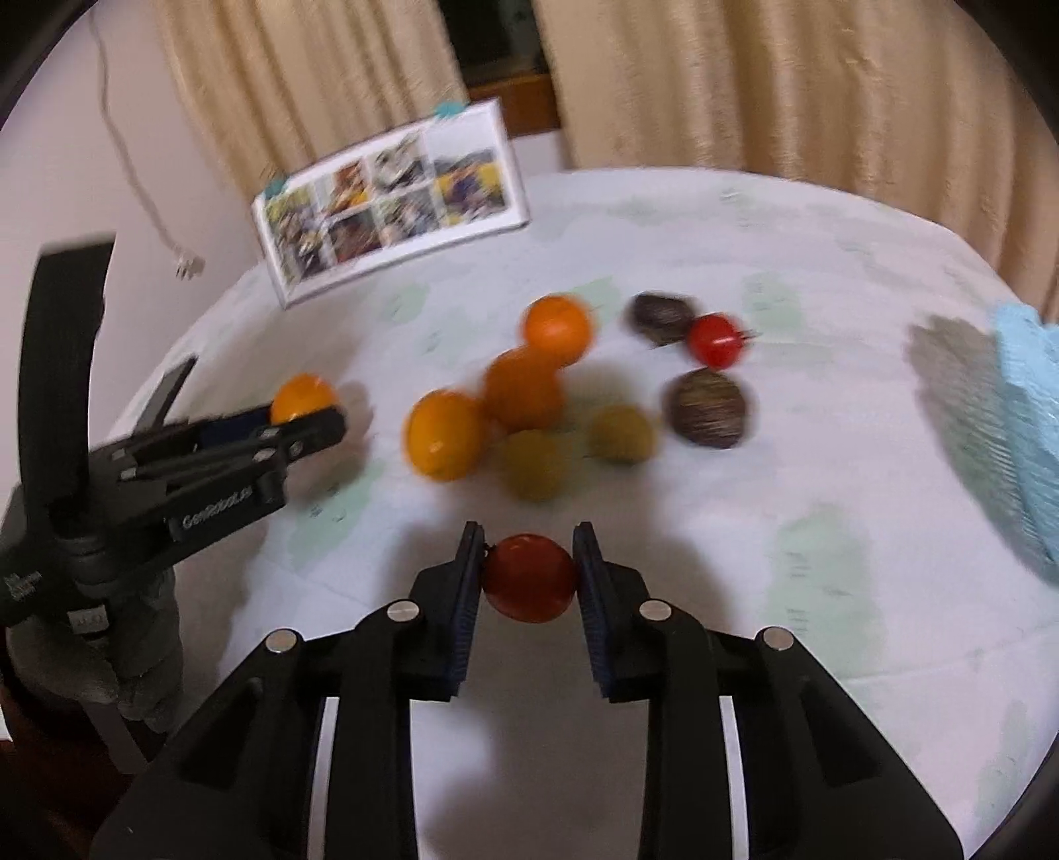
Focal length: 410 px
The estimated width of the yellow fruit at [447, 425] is 1.4 in.
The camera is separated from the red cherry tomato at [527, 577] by 4.1 in.
